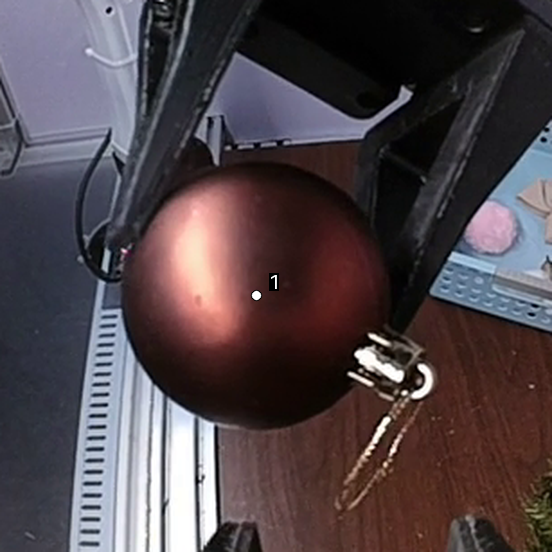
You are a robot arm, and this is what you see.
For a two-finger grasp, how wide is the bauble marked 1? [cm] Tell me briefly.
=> Around 3.9 centimeters across.
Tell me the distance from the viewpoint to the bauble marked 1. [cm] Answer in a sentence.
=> I'd estimate 8.9 centimeters.
